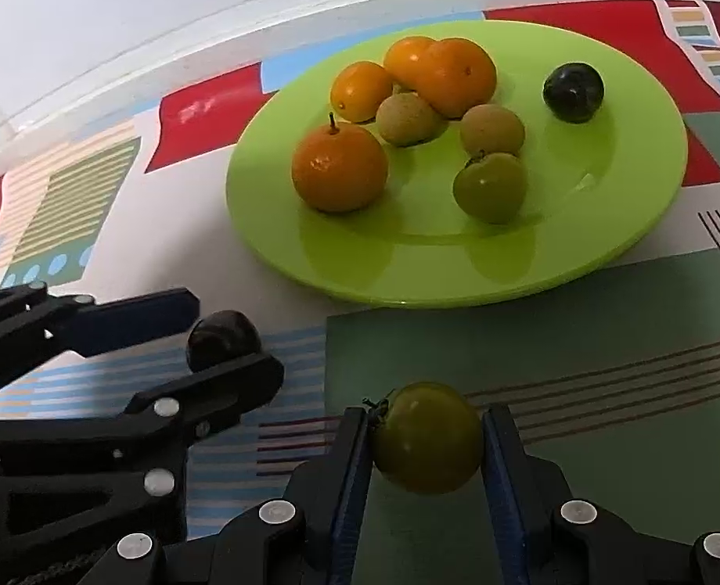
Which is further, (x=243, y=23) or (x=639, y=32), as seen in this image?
(x=243, y=23)

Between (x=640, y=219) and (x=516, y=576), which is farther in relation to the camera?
(x=640, y=219)

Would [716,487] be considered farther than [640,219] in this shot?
No

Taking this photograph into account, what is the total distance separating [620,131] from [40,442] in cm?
24.1

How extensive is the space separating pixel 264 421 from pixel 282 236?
0.07 metres

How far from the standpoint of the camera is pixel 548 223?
0.552 ft

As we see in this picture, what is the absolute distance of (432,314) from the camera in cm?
17.2

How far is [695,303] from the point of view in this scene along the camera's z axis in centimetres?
14.3

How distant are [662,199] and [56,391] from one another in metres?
0.28

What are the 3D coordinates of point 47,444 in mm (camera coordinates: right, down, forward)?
(-76, 35, 93)

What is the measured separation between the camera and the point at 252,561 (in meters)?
0.07

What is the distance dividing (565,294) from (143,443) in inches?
5.63

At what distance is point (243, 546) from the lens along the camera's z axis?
0.07 m

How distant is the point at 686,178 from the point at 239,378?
0.20 m

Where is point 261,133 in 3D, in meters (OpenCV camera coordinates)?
(-0.055, -0.085, 0.246)

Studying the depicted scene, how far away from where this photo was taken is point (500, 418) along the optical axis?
0.10 metres

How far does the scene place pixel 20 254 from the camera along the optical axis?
296 mm

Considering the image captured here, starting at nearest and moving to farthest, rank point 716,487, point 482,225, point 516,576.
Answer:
point 516,576
point 716,487
point 482,225

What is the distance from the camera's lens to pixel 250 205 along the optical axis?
210 mm

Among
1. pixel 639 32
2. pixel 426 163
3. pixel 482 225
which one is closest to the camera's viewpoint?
pixel 482 225

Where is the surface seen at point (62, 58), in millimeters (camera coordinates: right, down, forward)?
(-256, -191, 312)

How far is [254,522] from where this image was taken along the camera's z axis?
74 mm

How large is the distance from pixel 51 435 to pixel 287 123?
0.665ft
